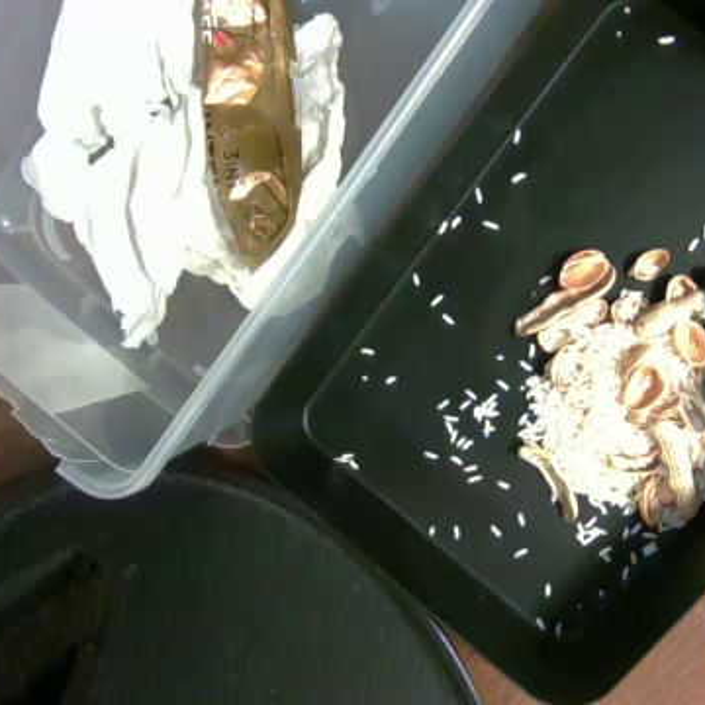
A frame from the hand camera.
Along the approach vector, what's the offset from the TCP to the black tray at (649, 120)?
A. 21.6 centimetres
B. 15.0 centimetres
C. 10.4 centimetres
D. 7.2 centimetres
A
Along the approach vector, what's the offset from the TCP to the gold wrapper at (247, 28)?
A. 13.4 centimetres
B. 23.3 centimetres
B
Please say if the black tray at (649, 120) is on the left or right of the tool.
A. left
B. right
B
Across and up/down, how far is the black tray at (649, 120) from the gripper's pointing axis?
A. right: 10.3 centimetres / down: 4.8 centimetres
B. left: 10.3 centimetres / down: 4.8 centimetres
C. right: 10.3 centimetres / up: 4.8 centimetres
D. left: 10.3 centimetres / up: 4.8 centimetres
C
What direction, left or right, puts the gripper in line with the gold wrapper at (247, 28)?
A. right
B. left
B
